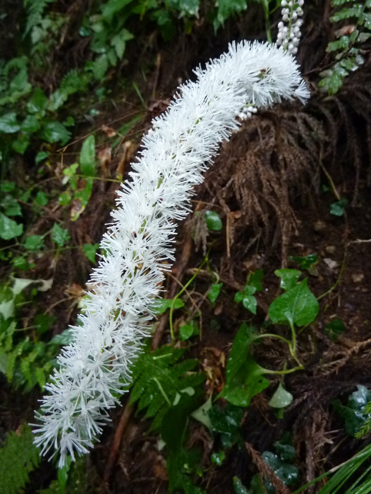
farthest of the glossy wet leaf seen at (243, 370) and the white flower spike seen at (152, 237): The glossy wet leaf.
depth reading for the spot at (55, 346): 12.4 inches.
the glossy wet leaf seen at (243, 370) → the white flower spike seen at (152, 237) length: 4.1 inches.
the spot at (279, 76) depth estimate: 9.5 inches.
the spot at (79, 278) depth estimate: 13.8 inches.
